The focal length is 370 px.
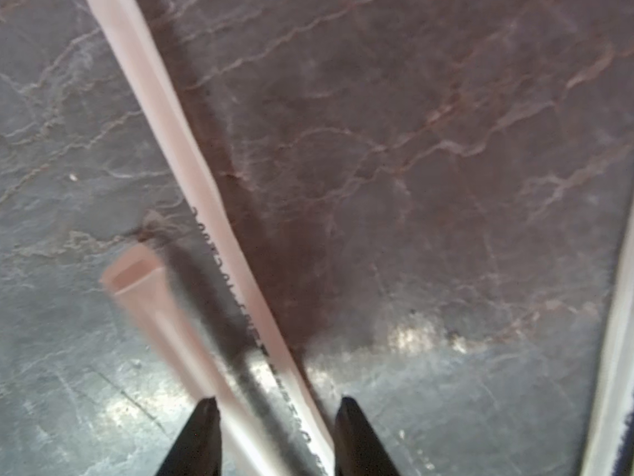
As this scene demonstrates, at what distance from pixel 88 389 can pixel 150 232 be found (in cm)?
5.3

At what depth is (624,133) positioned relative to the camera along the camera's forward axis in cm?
10.9

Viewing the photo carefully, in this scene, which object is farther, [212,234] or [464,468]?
[464,468]

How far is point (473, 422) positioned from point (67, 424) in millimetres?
129

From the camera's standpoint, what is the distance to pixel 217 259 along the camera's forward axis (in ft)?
0.354

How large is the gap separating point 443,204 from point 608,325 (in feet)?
0.194

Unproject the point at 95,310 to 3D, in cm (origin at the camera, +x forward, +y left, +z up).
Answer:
(10.8, 6.8, -2.1)

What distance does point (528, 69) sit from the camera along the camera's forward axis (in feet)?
0.337

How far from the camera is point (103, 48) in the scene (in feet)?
0.301

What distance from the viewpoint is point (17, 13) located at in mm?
88

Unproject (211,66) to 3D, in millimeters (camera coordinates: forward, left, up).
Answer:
(95, 29, 43)

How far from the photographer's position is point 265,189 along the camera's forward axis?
104 mm

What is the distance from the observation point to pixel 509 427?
5.02 inches

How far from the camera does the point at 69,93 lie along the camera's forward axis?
9.4 centimetres

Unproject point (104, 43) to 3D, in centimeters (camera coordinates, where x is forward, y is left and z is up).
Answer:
(9.1, 5.7, 4.9)

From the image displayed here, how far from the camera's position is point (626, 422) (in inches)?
5.01

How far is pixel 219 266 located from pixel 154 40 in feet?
0.199

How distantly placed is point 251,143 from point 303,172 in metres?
0.016

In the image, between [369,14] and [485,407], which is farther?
[485,407]

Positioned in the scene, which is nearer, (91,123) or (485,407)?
(91,123)

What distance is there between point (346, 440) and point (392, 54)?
0.292 ft
